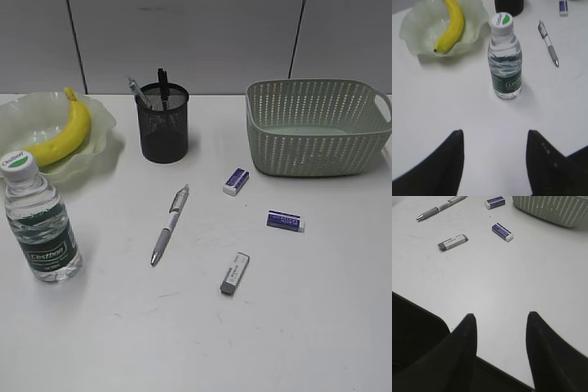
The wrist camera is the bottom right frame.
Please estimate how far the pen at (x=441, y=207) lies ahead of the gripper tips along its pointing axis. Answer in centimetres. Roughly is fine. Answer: About 41 cm, forward only.
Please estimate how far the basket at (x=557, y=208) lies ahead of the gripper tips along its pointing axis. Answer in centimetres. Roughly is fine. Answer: About 36 cm, forward only.
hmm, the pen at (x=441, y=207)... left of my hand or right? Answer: My answer: left.
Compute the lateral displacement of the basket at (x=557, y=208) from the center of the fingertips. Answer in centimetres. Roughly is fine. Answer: Looks like 12 cm right.
